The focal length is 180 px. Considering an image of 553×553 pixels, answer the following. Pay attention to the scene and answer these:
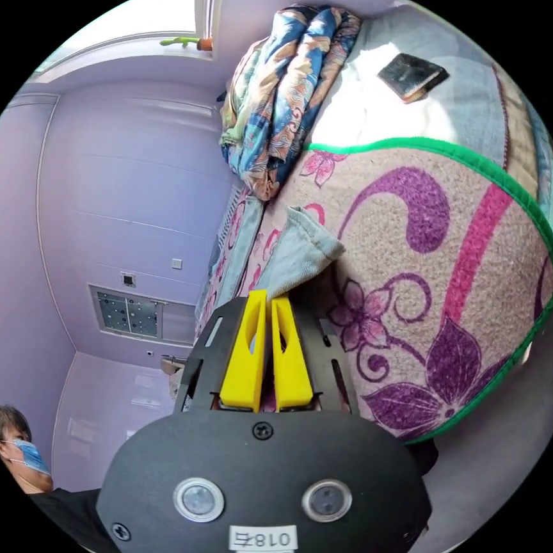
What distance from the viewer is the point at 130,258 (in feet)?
4.88

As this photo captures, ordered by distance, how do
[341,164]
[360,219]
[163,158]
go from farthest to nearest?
[163,158] → [341,164] → [360,219]

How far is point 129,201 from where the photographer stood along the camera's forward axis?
1222 millimetres

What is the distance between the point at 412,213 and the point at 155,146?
5.857ft

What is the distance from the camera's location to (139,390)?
2.02m

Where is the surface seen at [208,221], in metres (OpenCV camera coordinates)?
(-0.617, -0.514, 1.562)

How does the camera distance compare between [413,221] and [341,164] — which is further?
[341,164]

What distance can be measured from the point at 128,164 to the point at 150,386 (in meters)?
3.14

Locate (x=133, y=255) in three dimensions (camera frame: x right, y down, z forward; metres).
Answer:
(-1.452, -0.243, 1.487)

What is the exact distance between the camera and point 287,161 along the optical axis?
0.39 metres

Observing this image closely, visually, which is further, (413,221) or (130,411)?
(130,411)

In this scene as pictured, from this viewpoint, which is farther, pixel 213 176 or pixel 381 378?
pixel 213 176

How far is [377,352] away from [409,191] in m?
0.15

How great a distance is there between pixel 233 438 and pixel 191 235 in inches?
70.72

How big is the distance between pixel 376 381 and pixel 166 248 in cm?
189.4

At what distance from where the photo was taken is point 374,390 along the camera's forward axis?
5.32 inches

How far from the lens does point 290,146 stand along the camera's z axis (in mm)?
353

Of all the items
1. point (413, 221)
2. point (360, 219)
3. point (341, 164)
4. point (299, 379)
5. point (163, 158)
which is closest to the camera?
point (299, 379)

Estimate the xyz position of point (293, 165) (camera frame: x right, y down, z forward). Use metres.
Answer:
(0.043, -0.267, 0.391)

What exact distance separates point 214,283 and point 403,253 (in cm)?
109.8

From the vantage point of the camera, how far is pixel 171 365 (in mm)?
2367

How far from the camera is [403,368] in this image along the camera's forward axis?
0.12 metres

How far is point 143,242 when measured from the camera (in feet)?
4.80
